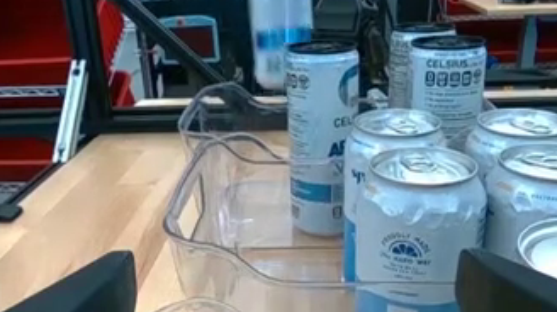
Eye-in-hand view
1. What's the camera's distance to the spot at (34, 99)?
I'd estimate 189.9 centimeters.
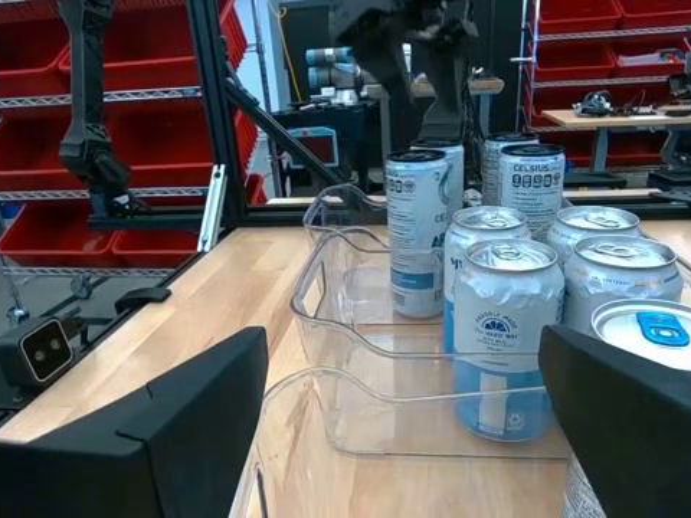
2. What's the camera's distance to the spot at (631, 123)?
I'd estimate 248.9 centimeters.
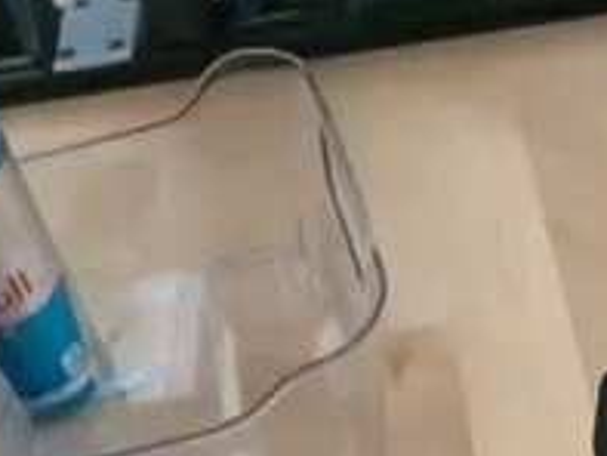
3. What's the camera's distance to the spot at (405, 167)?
I'd estimate 51.6 centimeters.
